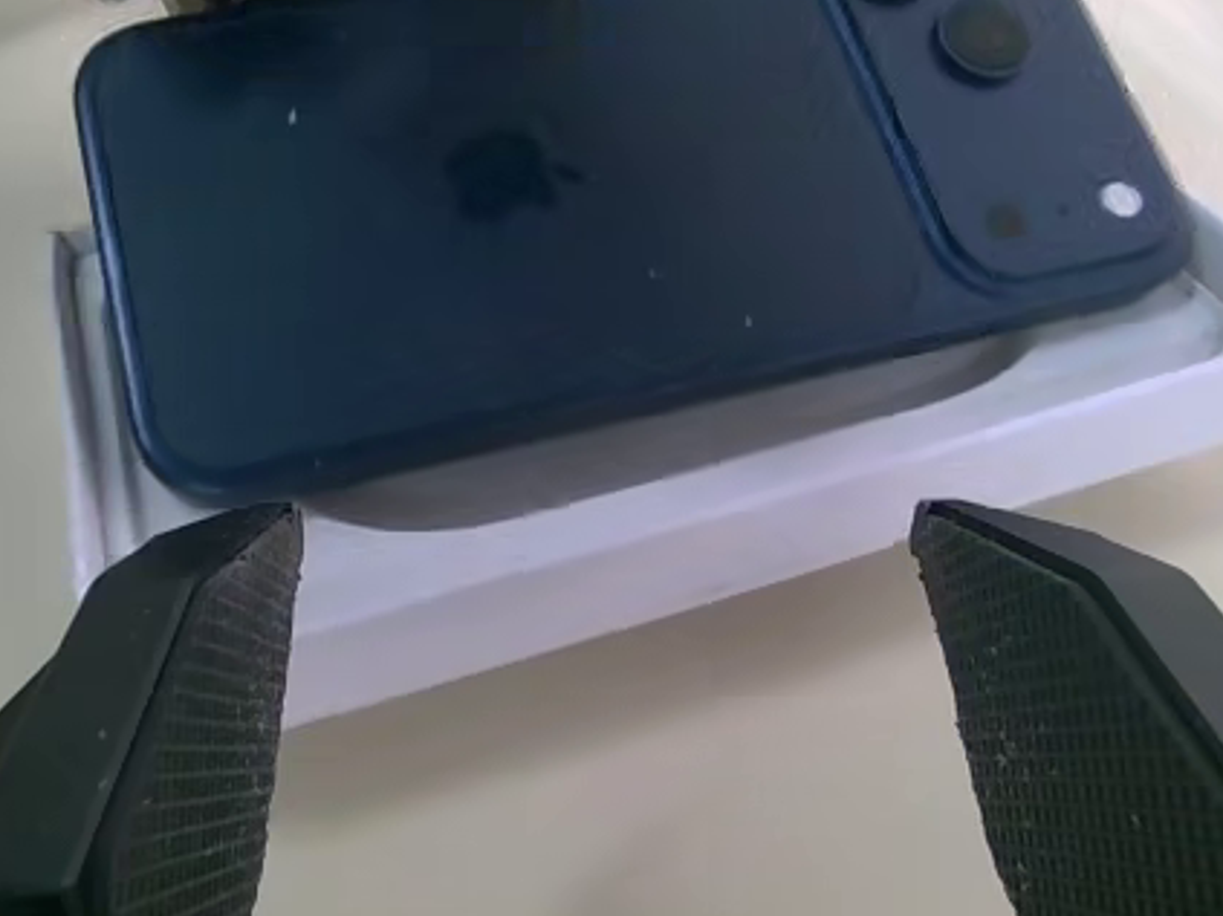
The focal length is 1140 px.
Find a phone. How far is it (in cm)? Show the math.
Position in the image: (461, 215)
Opposite edges: (107, 279), (1130, 104)
Span in pixels = sqrt((1130 - 107)^2 + (279 - 104)^2) = 1038 px
Real span: about 14.7 cm
Depth = focal length * real span / span in pixels = 1140 * 14.7 / 1038 = 16.1 cm
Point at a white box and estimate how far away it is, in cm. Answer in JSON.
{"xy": [475, 564], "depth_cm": 14.4}
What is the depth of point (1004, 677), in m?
0.086
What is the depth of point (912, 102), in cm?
16.2
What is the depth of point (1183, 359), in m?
0.169
